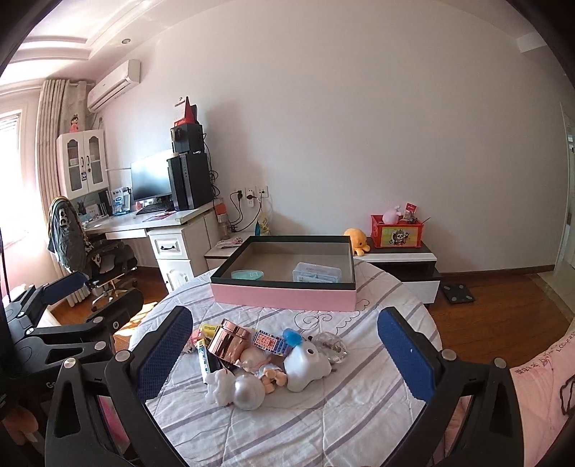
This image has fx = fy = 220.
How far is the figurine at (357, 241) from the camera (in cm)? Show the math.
Physical span: about 17.0 cm
Edges: (351, 228), (364, 253)
Span in the image = sqrt((364 - 351)^2 + (253 - 228)^2) = 28 px
Depth = focal length * physical span / span in the image = 220 * 17.0 / 28 = 133.6 cm
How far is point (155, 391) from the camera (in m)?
0.063
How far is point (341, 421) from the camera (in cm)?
18.7
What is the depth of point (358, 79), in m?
1.144
